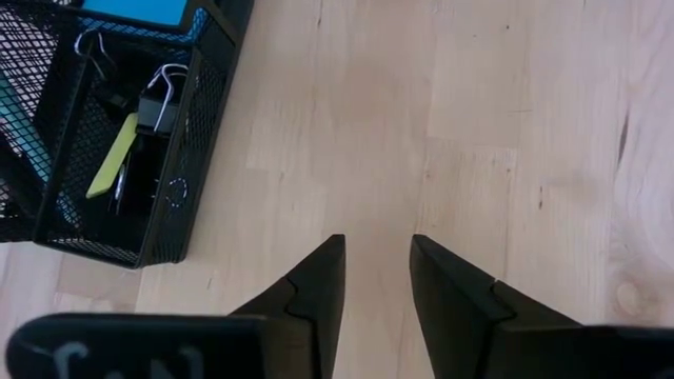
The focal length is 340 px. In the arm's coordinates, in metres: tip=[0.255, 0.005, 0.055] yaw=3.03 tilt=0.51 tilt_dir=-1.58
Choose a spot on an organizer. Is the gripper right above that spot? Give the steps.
Organizer: at (169, 200)
Spot straight below the gripper: (367, 251)
Offset right in the image ≈ -0.094 m
Offset up in the image ≈ 0.025 m
Image right, in the arm's axes = (cos(yaw), sin(yaw)) = (cos(3.03), sin(3.03)) = (-0.994, 0.111)
Image up, in the arm's axes = (-sin(yaw), cos(yaw)) = (-0.111, -0.994)
Move = offset right × image right + offset up × image up = -0.094 × (-0.994, 0.111) + 0.025 × (-0.111, -0.994) = (0.091, -0.035) m
Goal = tip + move = (0.255, 0.005) + (0.091, -0.035) = (0.346, -0.030) m
Distance to move = √(0.091² + (-0.035)²) = 0.097 m
Lined up (within 0.02 m)? 0.097 ≥ 0.02, so no
